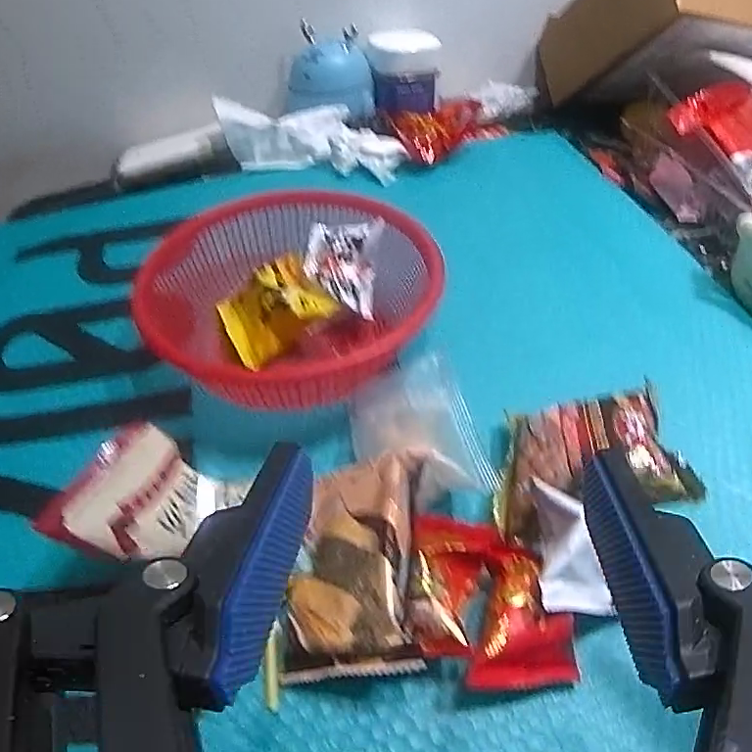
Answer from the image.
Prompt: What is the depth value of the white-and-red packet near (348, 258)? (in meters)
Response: 0.376 meters.

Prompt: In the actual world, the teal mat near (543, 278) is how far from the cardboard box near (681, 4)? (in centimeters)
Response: 27.8 centimeters.

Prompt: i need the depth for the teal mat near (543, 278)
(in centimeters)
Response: 42.1 centimeters.

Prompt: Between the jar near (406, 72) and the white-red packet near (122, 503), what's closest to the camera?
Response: The white-red packet.

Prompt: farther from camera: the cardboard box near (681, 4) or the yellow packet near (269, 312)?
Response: The cardboard box.

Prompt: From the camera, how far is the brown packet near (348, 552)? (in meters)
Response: 0.226 meters.

